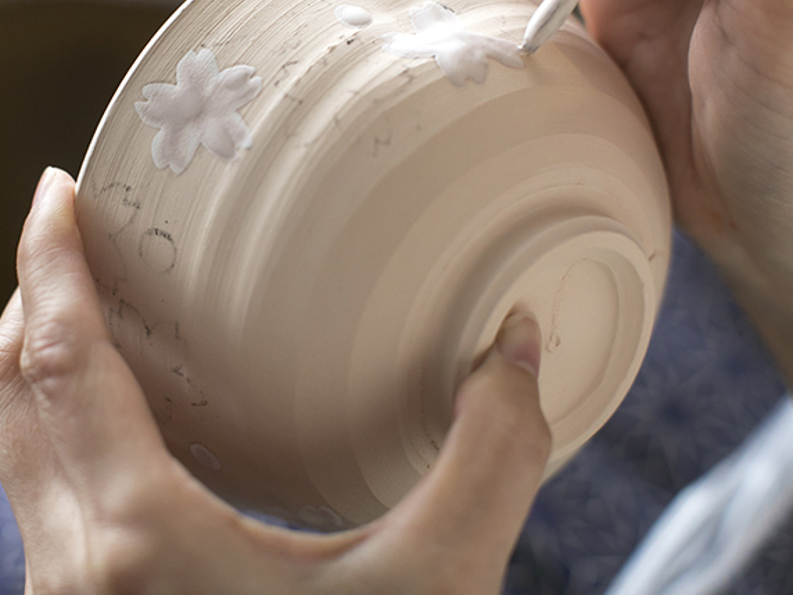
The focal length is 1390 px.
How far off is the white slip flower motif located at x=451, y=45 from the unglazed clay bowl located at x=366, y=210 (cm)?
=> I get 4.0cm.
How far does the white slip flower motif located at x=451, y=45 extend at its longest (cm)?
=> It comes to about 2.9cm.
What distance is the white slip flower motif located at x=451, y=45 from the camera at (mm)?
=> Roughly 283mm from the viewpoint.
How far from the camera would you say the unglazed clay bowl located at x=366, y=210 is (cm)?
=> The camera is 27.1cm from the unglazed clay bowl located at x=366, y=210.
